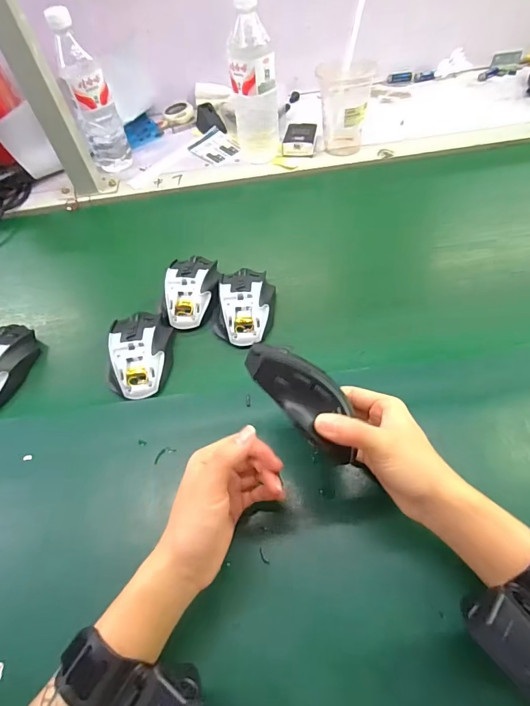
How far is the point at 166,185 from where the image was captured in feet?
2.199

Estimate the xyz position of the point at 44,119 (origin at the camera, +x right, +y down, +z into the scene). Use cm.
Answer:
(-31.9, -33.7, 57.3)

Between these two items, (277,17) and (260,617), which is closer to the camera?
(260,617)

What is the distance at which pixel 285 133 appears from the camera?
690 millimetres

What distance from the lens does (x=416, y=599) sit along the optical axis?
31.1 cm

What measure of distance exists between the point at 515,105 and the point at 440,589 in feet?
2.771

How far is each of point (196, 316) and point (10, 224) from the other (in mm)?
402

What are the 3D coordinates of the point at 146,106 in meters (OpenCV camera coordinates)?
(-0.235, -0.491, 0.790)

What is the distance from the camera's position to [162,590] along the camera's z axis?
26.6cm

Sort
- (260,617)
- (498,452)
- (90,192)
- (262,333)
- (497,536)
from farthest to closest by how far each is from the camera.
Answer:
(90,192) → (262,333) → (498,452) → (260,617) → (497,536)

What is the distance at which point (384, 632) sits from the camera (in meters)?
0.307

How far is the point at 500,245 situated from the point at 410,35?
49.5 cm

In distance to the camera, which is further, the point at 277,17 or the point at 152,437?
the point at 277,17

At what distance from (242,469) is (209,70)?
79.4 cm

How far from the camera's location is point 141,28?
70.0 centimetres

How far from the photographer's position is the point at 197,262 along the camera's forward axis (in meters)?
0.520

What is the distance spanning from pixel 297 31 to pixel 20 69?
491 millimetres

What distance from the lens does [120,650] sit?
259 mm

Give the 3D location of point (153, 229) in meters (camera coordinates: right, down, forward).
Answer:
(-0.243, -0.270, 0.865)

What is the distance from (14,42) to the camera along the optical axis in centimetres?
49.7

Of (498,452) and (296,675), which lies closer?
(296,675)

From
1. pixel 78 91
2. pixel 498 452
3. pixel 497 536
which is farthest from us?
pixel 78 91

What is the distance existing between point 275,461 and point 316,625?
13.5 cm
